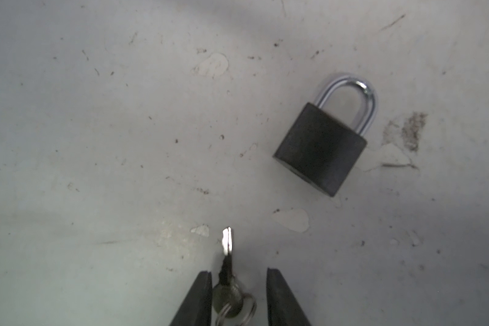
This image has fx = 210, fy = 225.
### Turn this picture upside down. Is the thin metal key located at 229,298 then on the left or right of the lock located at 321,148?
Right.

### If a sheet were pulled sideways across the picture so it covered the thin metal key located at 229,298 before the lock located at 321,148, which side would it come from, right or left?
Left.

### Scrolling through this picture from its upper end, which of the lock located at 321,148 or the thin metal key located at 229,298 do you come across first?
The lock.

